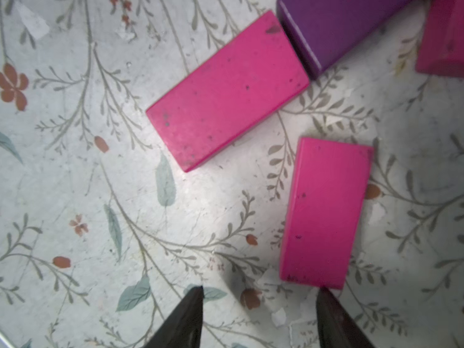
In this photo, which way must the purple block at column 327, row 26 travel vertically to reach the magenta block at column 333, row 166: up or down? Return JSON. -> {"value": "down"}
In this photo, is the magenta block at column 333, row 166 on the left or the right side of the gripper? Return JSON. -> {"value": "right"}
Can you say whether the purple block at column 327, row 26 must move left to come in line with the gripper, which is not moving? Return JSON. -> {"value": true}
